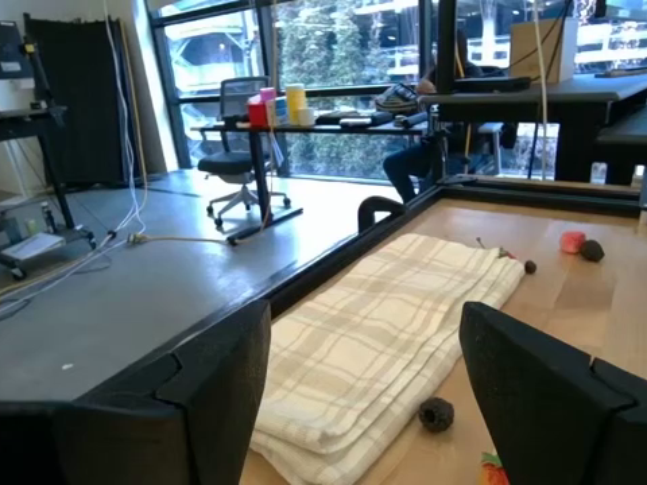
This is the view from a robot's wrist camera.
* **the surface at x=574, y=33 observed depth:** 119.2 centimetres
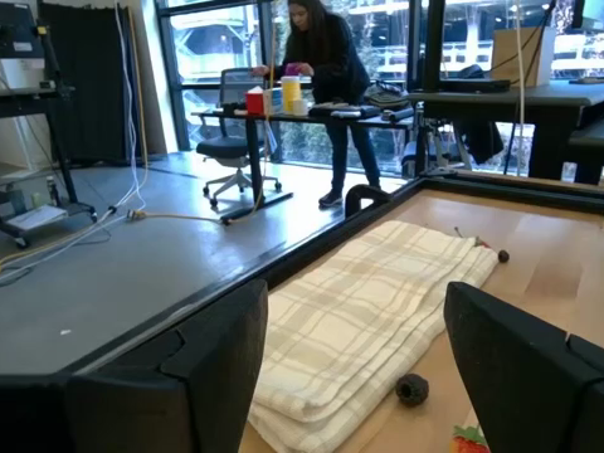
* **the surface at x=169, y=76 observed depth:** 441.3 centimetres
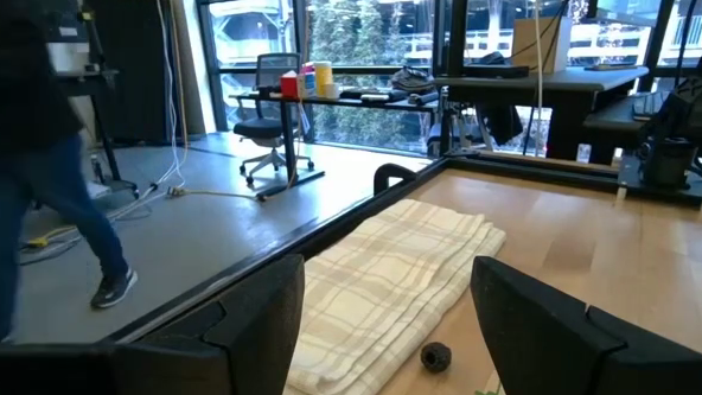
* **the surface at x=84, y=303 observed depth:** 176.6 centimetres
